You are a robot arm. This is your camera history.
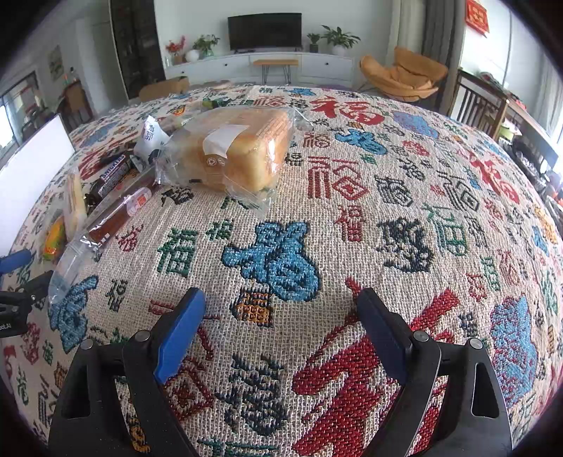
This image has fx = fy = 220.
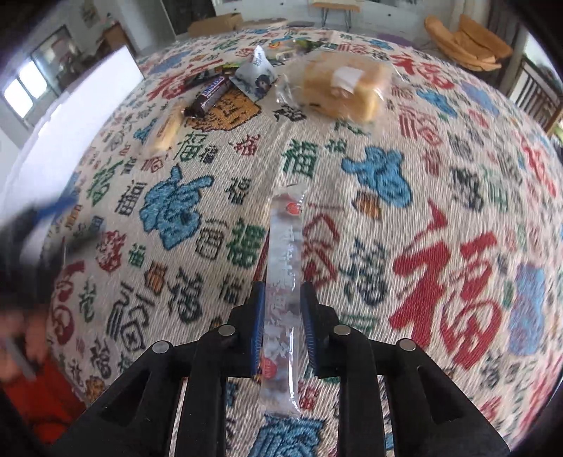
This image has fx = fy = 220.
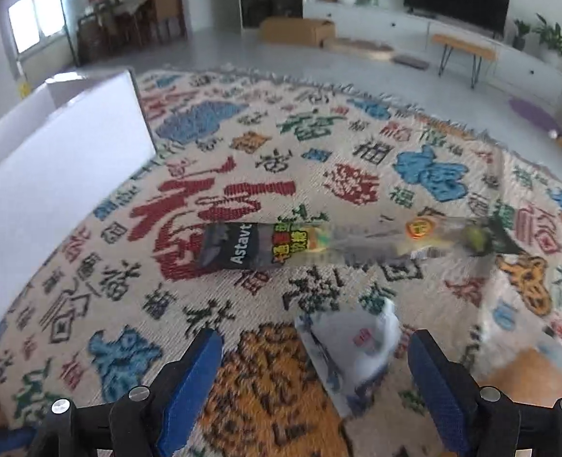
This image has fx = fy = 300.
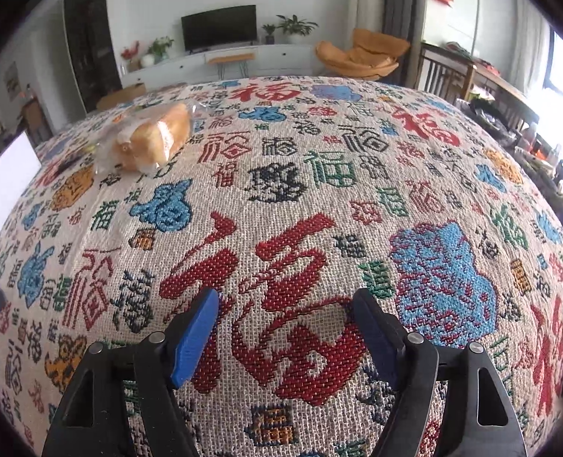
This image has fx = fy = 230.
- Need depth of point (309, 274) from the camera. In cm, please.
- 12.7cm
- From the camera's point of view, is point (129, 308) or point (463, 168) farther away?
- point (463, 168)
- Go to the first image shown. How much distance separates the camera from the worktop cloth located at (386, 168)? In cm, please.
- 18.7cm
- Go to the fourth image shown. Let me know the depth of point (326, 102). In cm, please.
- 29.7cm
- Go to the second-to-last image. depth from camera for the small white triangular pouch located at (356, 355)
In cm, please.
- 14.3cm
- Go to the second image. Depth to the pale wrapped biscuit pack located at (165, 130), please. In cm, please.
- 21.0cm
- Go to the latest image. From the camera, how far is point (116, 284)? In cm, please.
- 11.8cm
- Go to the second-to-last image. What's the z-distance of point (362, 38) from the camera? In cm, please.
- 215.5cm
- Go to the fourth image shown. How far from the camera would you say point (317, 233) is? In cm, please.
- 14.5cm
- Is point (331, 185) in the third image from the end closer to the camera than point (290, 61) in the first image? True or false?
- true
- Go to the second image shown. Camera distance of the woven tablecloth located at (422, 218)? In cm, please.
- 14.0cm
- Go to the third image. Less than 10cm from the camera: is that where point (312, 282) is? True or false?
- false
